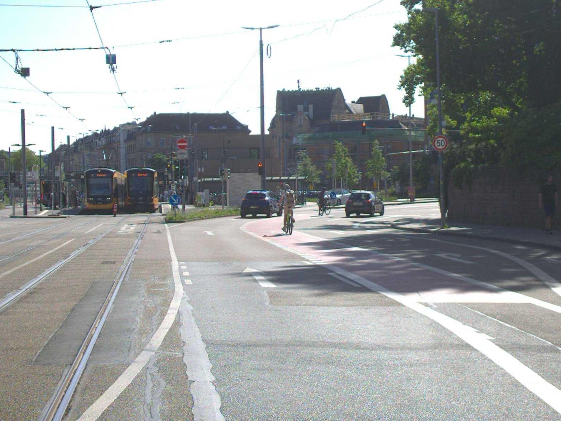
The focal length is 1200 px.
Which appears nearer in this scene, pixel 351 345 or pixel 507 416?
pixel 507 416

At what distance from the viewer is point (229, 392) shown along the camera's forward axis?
893 centimetres

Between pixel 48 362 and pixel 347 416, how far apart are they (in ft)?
11.8

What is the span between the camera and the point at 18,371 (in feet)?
33.8

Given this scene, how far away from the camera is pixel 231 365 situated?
10.7 m

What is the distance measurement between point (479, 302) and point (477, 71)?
35.4 meters

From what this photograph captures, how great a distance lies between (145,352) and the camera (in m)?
11.2

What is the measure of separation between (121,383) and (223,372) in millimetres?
996

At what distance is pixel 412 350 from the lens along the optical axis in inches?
465

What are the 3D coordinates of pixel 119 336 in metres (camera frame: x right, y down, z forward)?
(-1.69, 1.31, 12.56)

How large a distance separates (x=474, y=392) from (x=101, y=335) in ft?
16.0

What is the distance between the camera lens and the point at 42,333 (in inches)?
510

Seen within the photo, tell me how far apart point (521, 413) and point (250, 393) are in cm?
198

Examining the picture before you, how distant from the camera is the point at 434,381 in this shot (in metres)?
10.0

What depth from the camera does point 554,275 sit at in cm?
2160

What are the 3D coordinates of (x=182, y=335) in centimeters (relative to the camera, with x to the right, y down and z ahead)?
(-102, 131, 1260)

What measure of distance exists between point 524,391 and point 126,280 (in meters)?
12.3

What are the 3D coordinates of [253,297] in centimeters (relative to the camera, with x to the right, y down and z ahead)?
(-39, 124, 1721)

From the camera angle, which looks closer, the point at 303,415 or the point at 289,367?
the point at 303,415

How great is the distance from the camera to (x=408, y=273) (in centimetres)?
2166

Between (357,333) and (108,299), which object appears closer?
(357,333)

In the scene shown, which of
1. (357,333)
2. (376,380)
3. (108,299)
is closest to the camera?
(376,380)

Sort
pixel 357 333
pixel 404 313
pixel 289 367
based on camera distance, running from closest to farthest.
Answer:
pixel 289 367 → pixel 357 333 → pixel 404 313
